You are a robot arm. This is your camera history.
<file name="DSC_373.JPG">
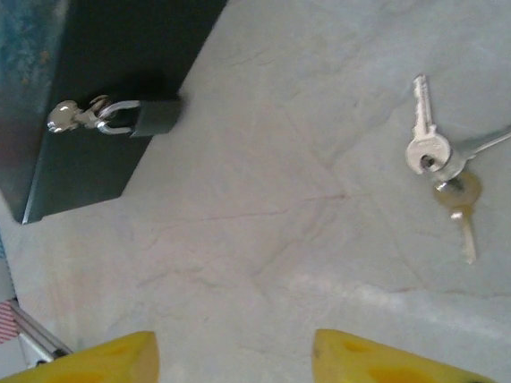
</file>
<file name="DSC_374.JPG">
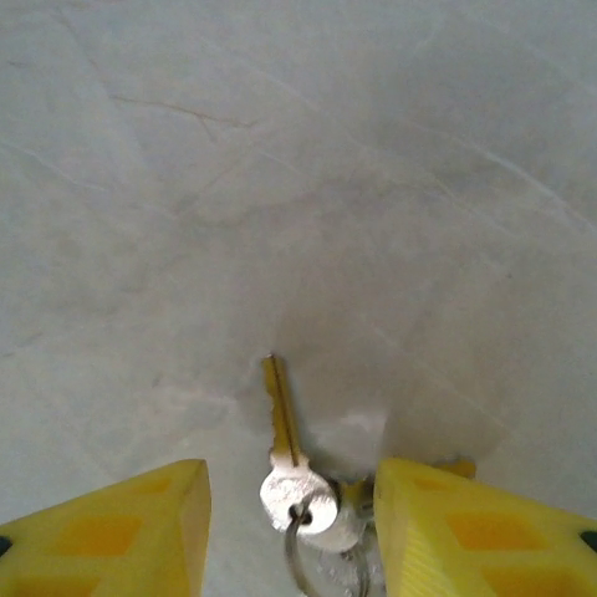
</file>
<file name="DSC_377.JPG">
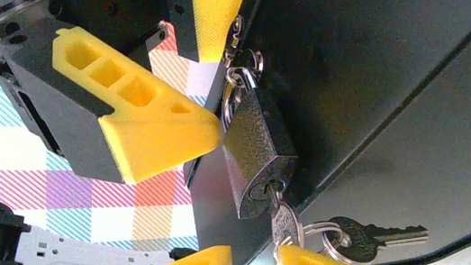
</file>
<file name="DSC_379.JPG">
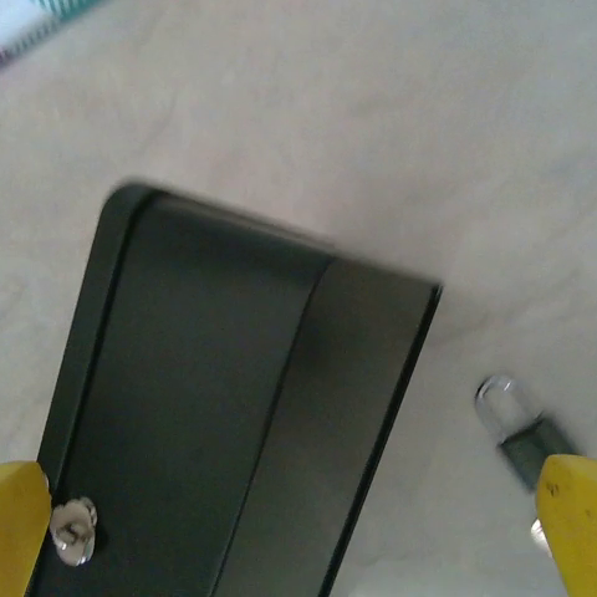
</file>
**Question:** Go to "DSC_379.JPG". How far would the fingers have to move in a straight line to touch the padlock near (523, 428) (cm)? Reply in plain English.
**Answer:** Around 20.8 centimetres, I'd say.

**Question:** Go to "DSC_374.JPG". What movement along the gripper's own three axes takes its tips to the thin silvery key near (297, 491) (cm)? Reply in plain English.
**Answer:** The move is 0.2 centimetres right, 0.8 centimetres down and 0.6 centimetres forward.

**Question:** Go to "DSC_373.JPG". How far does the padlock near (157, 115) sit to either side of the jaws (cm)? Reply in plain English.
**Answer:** Roughly 4.7 centimetres left for the padlock near (157, 115).

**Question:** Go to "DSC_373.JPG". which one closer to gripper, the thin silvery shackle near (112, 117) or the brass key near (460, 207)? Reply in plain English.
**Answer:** The brass key, it's closer.

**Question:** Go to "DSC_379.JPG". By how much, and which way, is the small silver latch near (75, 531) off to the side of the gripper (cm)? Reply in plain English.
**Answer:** Around 7.3 centimetres left.

